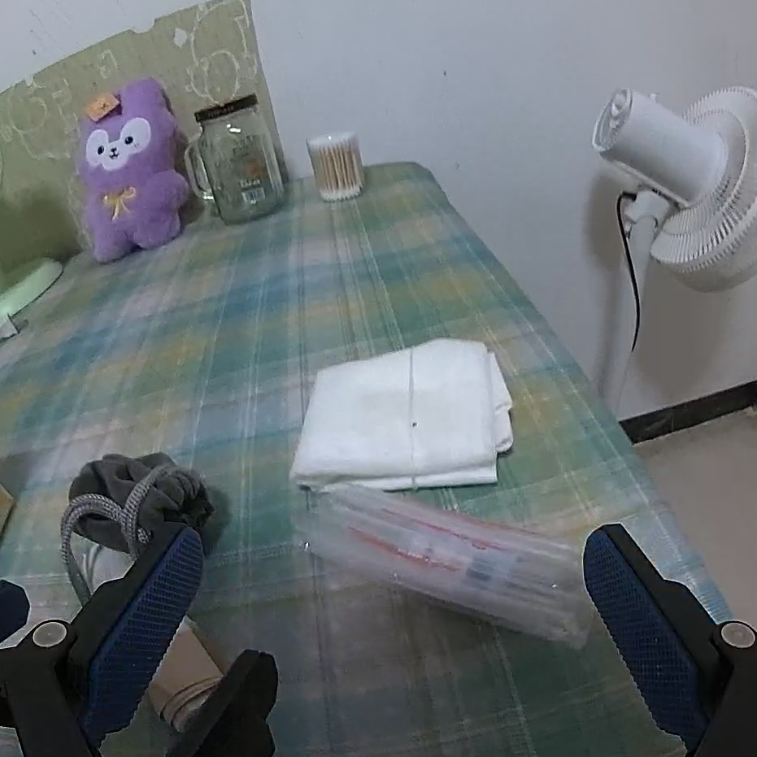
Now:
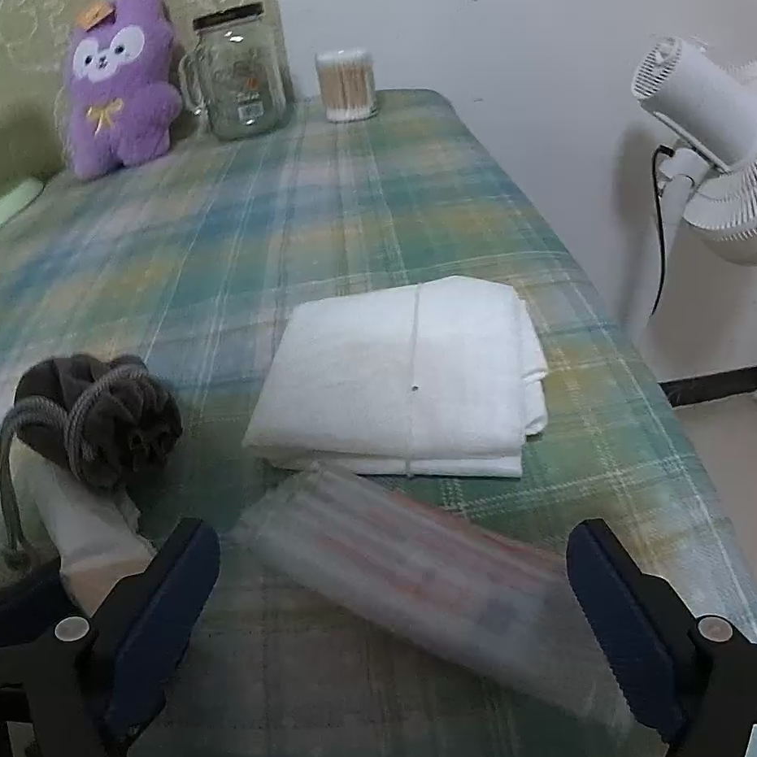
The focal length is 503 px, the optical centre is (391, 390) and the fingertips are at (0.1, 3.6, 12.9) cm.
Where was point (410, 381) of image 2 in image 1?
[410, 420]
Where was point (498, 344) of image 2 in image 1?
[474, 388]
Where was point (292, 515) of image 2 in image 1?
[332, 521]
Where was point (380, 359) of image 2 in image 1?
[386, 406]
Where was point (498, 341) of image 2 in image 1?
[474, 386]
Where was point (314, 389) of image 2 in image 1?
[340, 431]
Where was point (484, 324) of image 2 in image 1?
[463, 374]
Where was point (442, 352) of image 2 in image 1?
[433, 397]
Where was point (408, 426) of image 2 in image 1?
[411, 452]
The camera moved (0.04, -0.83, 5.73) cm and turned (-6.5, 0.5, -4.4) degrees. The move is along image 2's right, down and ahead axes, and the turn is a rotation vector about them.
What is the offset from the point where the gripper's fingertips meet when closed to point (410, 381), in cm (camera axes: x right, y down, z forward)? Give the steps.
Match in image 1: (410, 420)
Lens distortion: small
With the camera's turn undone = (410, 420) rotated by (6.5, -0.5, 4.4) degrees = (405, 364)
Shift in y = 364 - 381 = -17 px
Pixels from centre = 364 - 390 = -26 px
Depth = (focal length · move down - pixels from centre · move ahead) / shift = (503 · (-0.83) - (-26) · 5.73) / (-17) = (-417.49 - (-148.98)) / (-17) = -268.51 / (-17) = 15.8 cm
Right of the camera = (x - centre x) · depth / focal length = (410 - 391) · 15.8 / 503 = 0.6 cm
Down from the camera = (y - centre y) · depth / focal length = (381 - 390) · 15.8 / 503 = -0.3 cm
Offset = (right, down, depth) - fingertips = (0.6, -0.3, 15.8) - (0.1, 3.6, 12.9) = (0.5, -3.9, 2.9) cm
Between the fingers? no
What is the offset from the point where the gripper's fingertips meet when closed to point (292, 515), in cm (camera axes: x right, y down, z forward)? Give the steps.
Match in image 1: (332, 521)
Lens distortion: small
With the camera's turn undone = (332, 521) rotated by (6.5, -0.5, 4.4) degrees = (321, 457)
Shift in y = 457 - 515 = -58 px
Pixels from centre = 457 - 390 = 67 px
Depth = (focal length · move down - pixels from centre · move ahead) / shift = (503 · (-0.83) - 67 · 5.73) / (-58) = (-417.49 - 383.91) / (-58) = -801.4 / (-58) = 13.8 cm
Right of the camera = (x - centre x) · depth / focal length = (292 - 391) · 13.8 / 503 = -2.7 cm
Down from the camera = (y - centre y) · depth / focal length = (515 - 390) · 13.8 / 503 = 3.4 cm
Offset = (right, down, depth) - fingertips = (-2.7, 3.4, 13.8) - (0.1, 3.6, 12.9) = (-2.8, -0.2, 0.9) cm
Between the fingers? maybe
